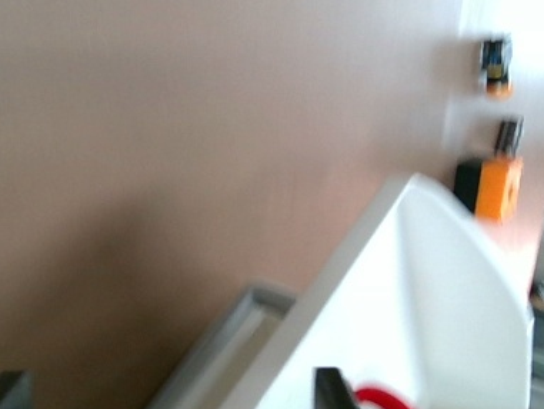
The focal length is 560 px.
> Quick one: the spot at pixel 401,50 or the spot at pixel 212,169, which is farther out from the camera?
The farther one is the spot at pixel 401,50.
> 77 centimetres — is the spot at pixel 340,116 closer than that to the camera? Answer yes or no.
Yes.
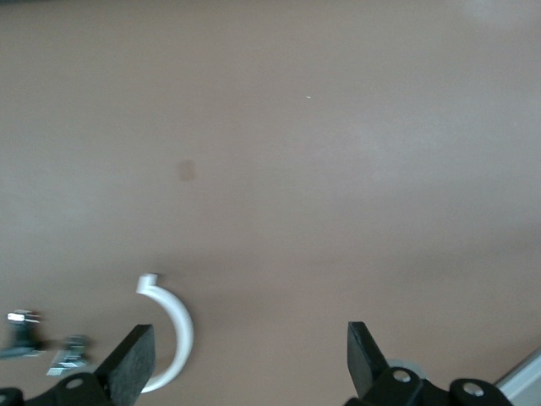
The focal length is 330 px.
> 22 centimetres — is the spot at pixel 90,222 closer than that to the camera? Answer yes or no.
No.
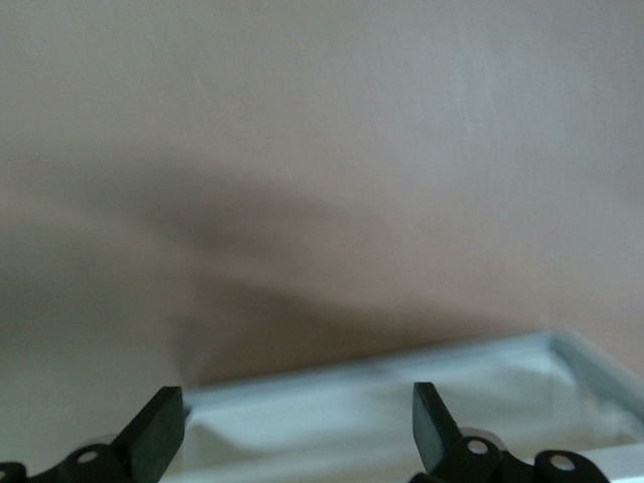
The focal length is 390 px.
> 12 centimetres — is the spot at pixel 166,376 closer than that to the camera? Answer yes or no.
No.
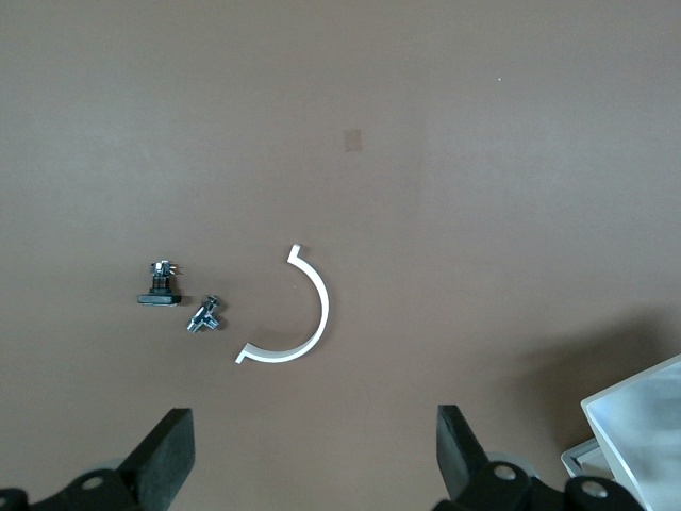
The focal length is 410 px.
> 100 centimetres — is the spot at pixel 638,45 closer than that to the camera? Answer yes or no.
Yes.
